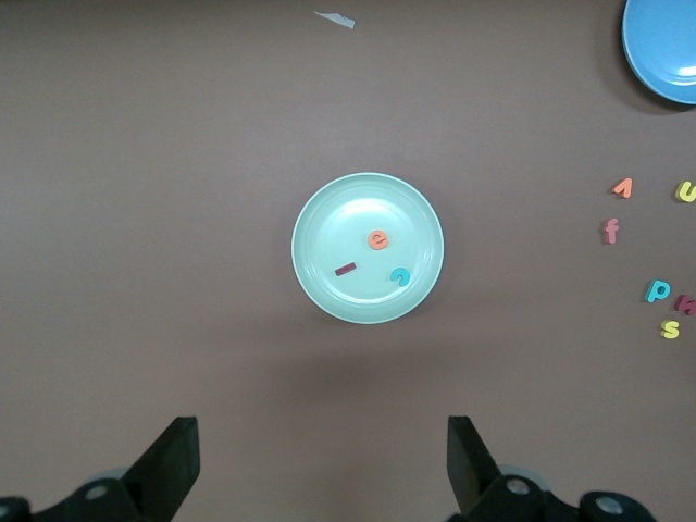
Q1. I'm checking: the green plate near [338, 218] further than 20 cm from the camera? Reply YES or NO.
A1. YES

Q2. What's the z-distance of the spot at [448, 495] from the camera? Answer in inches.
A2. 24.0 in from the camera.

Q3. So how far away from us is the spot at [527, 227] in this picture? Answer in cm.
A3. Close to 56.6 cm.

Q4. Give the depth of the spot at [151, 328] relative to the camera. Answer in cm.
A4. I'd estimate 58.8 cm.

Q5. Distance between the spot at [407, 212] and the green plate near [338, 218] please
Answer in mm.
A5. ~91 mm

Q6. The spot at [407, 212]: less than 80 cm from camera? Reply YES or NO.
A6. YES

